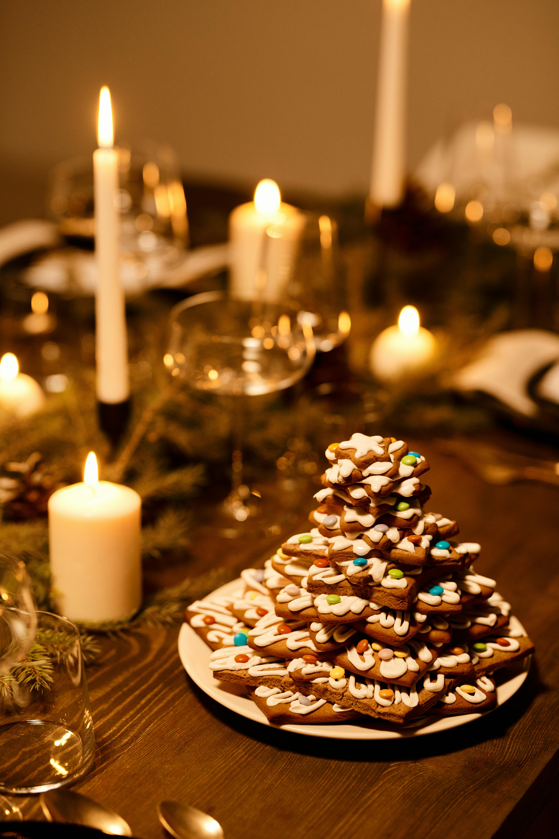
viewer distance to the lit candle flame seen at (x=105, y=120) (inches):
41.6
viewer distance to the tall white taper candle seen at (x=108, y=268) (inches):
41.9
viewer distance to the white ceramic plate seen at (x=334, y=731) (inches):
32.8
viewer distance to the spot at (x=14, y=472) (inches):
42.1
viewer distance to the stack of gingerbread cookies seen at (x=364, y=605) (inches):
32.7
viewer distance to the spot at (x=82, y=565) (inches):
37.3
